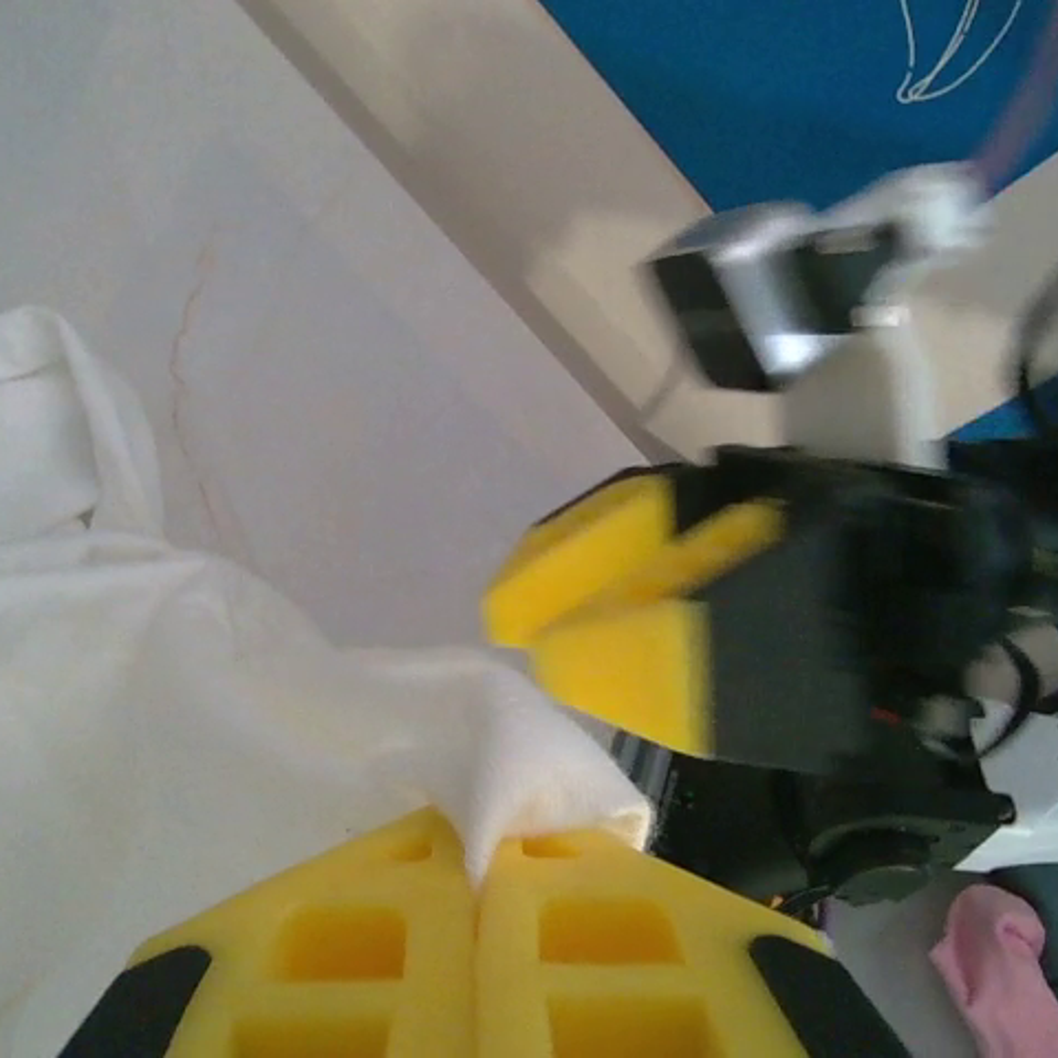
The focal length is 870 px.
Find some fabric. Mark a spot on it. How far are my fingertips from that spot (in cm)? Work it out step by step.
Where the fingertips would meet: pixel (480, 850), depth ≈ 9.4 cm
Fabric: pixel (986, 953), depth ≈ 53.2 cm
Forward = object depth - fingertip depth = 53.2 - 9.4 = 43.8 cm
Right of the fingertips ≈ 32.1 cm
Down from the fingertips ≈ 22.9 cm
Straight-line distance = √(forward² + right² + down²) = √(43.8² + 32.1² + 22.9²) = 58.9 cm
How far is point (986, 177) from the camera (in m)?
0.512
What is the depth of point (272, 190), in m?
0.489
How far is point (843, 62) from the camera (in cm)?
50.9
